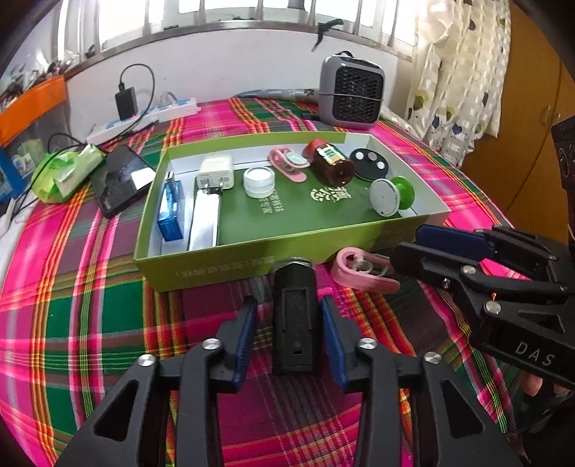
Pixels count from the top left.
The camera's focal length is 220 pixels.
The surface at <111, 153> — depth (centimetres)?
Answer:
About 23.7 cm.
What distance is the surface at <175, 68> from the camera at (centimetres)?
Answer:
Maybe 35.3 cm.
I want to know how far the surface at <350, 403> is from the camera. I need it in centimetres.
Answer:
Estimated at 9.5 cm.
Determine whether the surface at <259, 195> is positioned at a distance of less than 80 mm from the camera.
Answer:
no
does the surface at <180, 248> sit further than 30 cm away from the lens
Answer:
no
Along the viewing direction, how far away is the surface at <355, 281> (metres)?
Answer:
0.134 m, roughly.
